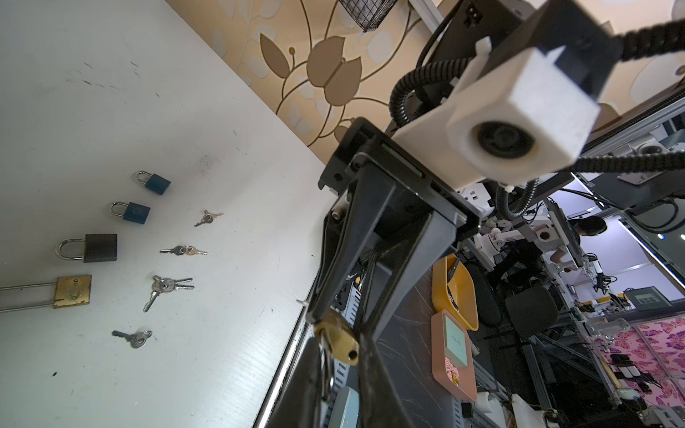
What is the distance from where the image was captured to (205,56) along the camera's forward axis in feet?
1.92

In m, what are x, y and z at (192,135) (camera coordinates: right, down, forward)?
(-0.288, -0.141, 0.458)

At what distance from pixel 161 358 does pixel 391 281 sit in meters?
0.32

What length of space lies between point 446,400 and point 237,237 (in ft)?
1.98

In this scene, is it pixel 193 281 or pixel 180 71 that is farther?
pixel 180 71

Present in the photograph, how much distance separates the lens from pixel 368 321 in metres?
0.12

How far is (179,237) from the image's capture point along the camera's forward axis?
36.0cm

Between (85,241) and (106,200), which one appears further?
(106,200)

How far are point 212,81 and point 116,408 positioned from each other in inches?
22.83

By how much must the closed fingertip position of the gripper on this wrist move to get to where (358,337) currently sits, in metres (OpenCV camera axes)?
(0.009, 0.006, 0.022)

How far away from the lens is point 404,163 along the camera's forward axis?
0.462ft

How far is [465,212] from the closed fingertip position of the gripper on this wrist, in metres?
0.12

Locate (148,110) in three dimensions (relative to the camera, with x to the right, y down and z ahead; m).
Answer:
(-0.343, -0.171, 0.422)

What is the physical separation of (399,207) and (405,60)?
1.855 ft

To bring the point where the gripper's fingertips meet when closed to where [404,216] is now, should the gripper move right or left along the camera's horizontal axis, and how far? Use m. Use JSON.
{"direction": "right", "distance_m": 0.040}

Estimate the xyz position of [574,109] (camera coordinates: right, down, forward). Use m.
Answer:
(0.070, -0.029, 0.072)

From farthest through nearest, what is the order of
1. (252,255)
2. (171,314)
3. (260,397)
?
(252,255) > (260,397) > (171,314)

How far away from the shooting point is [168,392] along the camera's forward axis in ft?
0.91

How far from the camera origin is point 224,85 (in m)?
0.58

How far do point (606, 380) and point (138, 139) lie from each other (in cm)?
355.6

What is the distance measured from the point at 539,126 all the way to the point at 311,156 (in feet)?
2.11

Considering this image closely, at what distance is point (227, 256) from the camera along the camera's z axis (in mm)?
394

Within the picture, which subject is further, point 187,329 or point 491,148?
point 187,329

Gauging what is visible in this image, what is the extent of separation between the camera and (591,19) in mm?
71

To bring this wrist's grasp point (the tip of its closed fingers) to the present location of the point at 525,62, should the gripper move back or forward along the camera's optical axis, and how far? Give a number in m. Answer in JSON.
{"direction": "back", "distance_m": 0.025}

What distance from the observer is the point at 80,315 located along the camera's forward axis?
25.9 cm

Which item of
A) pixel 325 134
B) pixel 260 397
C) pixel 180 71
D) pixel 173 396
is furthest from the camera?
pixel 325 134
